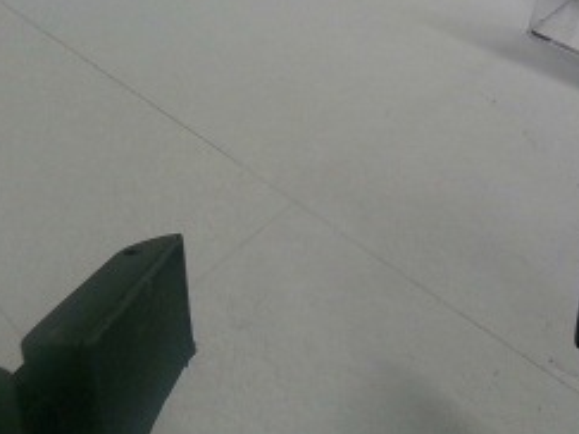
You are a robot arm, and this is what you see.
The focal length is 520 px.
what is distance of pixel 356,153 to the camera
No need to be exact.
20 centimeters

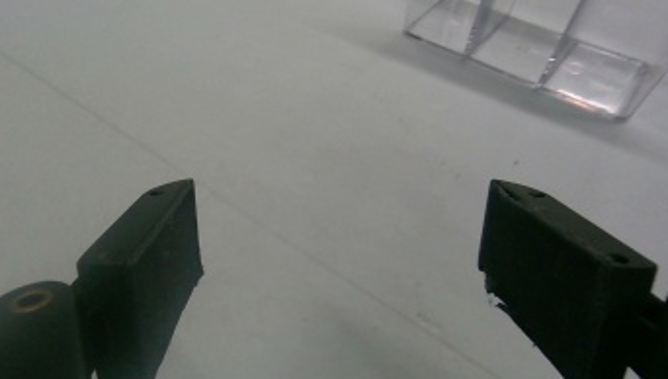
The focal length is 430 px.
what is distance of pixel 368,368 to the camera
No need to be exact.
15 centimeters

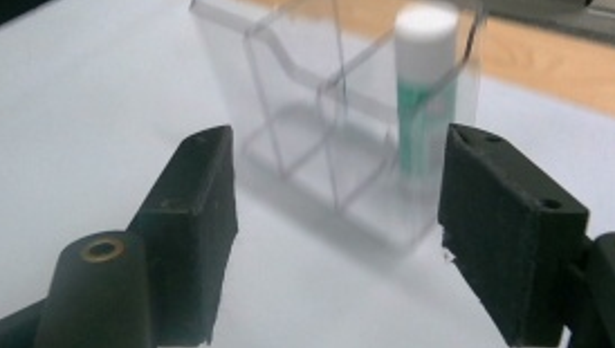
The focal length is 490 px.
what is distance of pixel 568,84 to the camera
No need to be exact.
33 centimeters

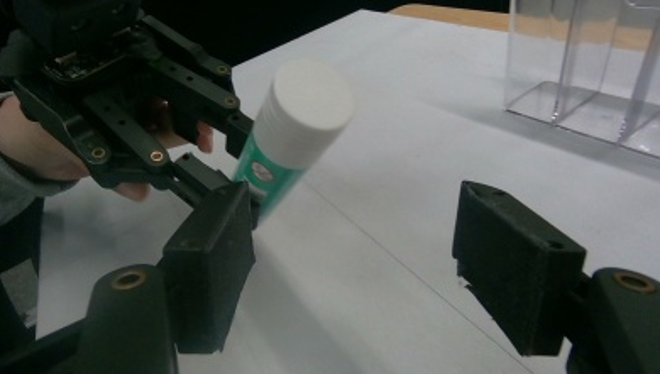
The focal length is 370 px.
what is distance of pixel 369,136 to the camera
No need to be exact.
31 centimeters

